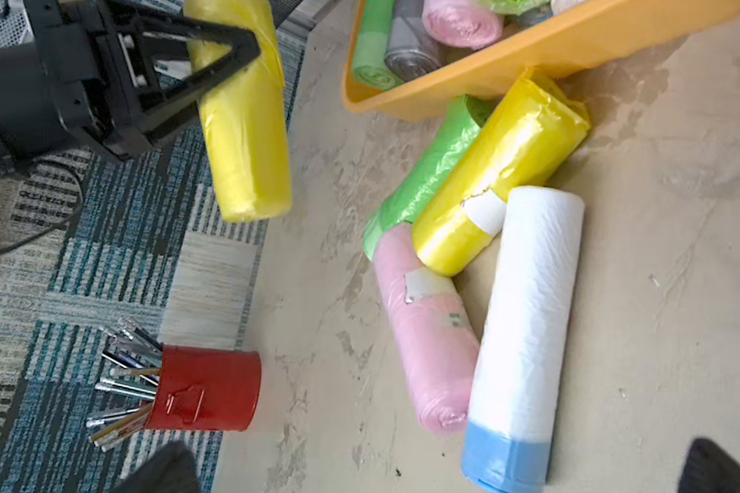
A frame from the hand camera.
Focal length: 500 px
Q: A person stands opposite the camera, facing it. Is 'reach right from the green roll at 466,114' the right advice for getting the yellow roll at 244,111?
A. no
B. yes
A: B
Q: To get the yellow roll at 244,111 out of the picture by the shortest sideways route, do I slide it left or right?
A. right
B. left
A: B
